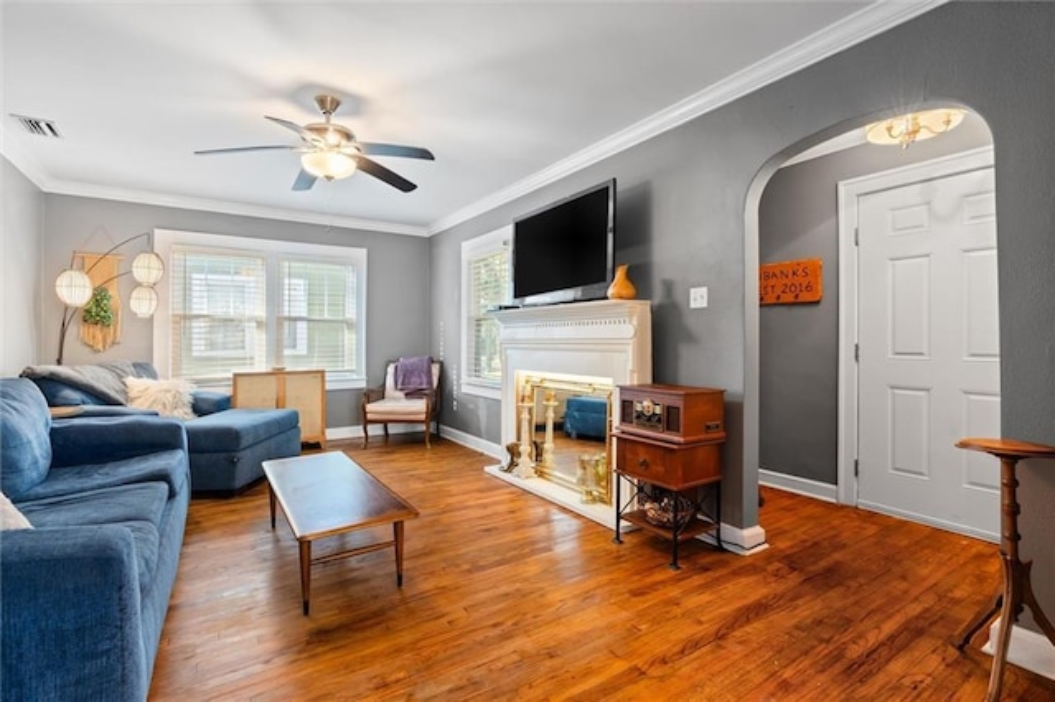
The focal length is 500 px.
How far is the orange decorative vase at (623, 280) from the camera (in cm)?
311.1
